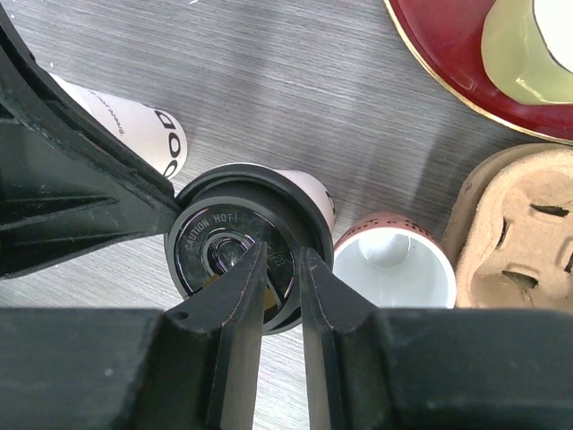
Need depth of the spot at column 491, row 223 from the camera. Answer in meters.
0.180
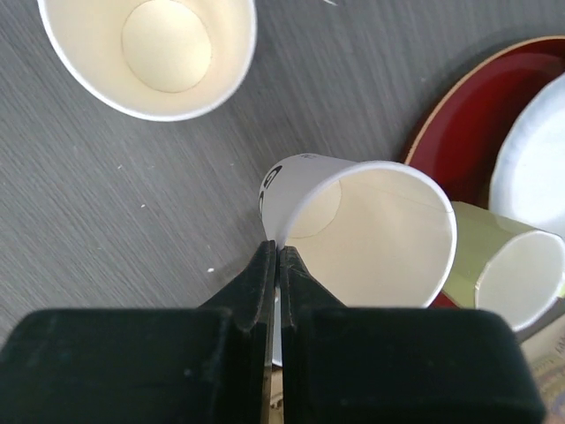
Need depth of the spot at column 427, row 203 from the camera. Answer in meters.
0.164
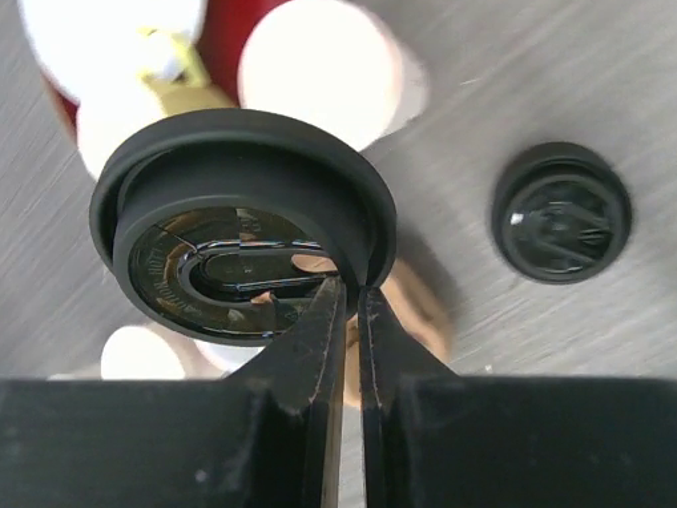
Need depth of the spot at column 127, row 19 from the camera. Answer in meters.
0.460
